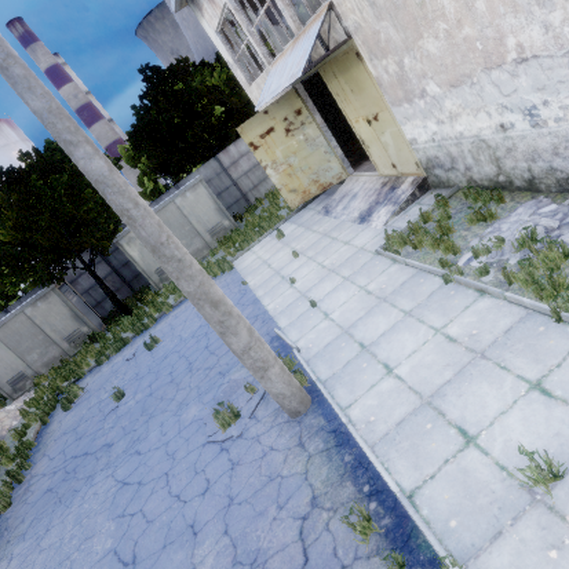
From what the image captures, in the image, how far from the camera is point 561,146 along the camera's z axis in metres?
7.26

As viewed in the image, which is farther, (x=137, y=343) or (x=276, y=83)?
(x=137, y=343)

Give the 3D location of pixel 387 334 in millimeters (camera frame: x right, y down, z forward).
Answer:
(1862, 886, 7785)

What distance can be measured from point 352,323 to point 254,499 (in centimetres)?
380

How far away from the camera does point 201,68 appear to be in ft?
91.9

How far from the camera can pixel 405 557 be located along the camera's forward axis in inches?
175

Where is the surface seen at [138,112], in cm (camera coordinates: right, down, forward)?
(-860, -1024, 2672)

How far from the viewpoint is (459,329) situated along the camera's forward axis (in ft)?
22.0

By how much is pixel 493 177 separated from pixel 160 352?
11.4m

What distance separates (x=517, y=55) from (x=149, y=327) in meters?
15.9

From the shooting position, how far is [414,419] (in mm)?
5832

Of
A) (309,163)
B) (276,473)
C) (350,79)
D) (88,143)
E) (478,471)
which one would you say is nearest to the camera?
(478,471)

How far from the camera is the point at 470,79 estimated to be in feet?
26.5

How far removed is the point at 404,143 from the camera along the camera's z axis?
11767 mm

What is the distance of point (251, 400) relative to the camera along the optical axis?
29.0 feet

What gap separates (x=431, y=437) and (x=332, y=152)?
526 inches

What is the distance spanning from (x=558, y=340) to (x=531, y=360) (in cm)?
42

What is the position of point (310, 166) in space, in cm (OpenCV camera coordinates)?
(107, -468, 1734)

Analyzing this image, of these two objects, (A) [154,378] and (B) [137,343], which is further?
(B) [137,343]

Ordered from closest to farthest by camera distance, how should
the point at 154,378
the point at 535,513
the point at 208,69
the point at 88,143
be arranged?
the point at 535,513
the point at 88,143
the point at 154,378
the point at 208,69

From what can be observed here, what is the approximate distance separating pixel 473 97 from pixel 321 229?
7.51m

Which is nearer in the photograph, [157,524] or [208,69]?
[157,524]

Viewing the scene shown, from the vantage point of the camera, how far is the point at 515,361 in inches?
218
